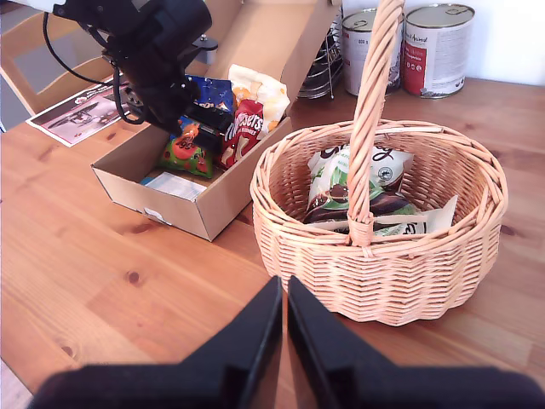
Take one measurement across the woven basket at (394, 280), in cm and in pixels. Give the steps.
Actual size ≈ 20.6 cm
Edges: (321, 126), (494, 260)
Size in the image = √((494 − 321)² + (260 − 126)²) = 219 px
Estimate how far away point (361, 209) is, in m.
0.25
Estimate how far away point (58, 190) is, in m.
0.63
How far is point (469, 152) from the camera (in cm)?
34.1
